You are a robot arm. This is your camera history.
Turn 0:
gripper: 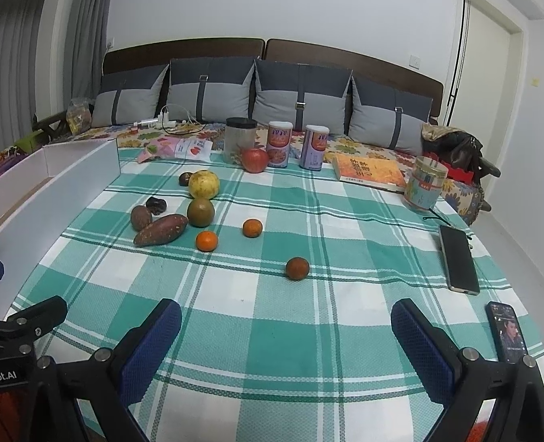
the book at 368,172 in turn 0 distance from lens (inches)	25.7
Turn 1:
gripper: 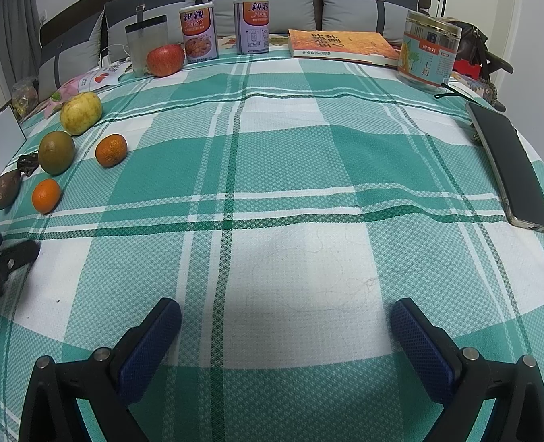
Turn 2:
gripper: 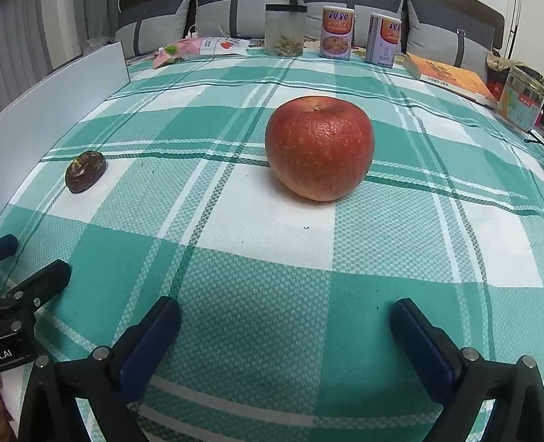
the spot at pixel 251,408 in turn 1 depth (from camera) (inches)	3.2
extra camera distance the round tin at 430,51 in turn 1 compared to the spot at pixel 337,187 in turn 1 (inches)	3.2
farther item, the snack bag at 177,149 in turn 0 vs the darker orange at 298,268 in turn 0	snack bag
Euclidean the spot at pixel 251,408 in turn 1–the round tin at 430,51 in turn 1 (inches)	16.9
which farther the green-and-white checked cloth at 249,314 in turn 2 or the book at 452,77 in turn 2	book
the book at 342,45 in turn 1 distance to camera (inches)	14.1
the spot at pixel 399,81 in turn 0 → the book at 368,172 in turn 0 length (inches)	47.5
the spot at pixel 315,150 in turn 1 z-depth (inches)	7.2
